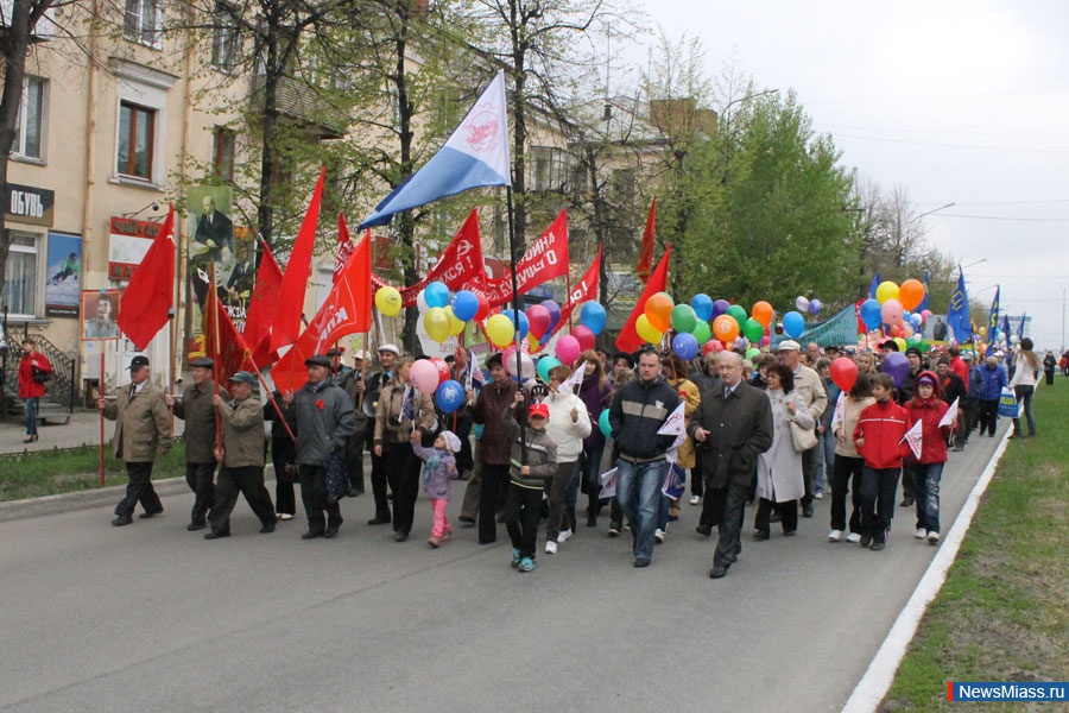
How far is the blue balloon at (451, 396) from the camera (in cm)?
950.8
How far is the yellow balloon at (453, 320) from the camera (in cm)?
1143.8
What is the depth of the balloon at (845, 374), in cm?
1047.7
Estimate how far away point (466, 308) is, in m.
11.070
